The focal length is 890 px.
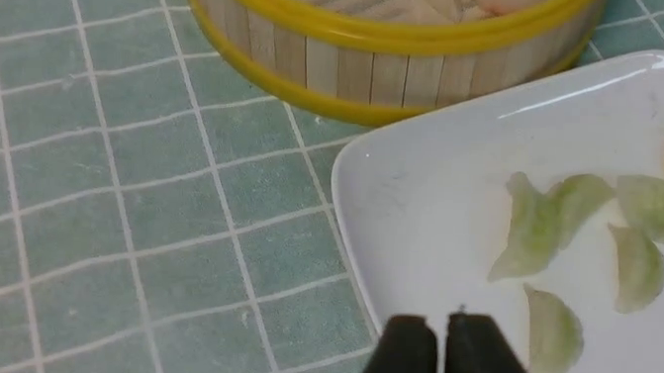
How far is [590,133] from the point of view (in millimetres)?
476

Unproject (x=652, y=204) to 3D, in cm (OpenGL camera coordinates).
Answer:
(16.6, -0.9, -45.0)

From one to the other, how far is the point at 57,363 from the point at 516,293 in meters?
0.21

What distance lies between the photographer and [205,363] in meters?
0.41

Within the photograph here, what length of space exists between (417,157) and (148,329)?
0.16 metres

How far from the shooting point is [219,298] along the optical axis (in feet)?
1.40

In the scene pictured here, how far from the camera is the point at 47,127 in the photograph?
0.48 meters

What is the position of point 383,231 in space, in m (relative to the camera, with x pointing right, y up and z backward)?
(0.025, -0.022, -0.438)

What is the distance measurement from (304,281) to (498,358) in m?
0.34

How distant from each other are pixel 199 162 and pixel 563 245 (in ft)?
0.63

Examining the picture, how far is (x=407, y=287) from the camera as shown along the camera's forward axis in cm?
42.2

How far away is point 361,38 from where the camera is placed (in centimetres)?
43.6

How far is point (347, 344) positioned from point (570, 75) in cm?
19.4

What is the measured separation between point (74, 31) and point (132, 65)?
4.3 centimetres

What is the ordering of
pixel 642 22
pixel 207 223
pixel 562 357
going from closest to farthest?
pixel 562 357 → pixel 207 223 → pixel 642 22

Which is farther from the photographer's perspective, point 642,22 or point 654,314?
point 642,22

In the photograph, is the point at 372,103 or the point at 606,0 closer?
the point at 372,103

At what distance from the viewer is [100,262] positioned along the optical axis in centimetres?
43.5

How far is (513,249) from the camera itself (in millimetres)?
434

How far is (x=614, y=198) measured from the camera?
0.45m

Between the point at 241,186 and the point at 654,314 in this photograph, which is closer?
the point at 654,314

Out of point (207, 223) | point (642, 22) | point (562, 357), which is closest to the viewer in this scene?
point (562, 357)

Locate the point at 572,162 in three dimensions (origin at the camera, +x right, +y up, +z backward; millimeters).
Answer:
(128, 13, -466)
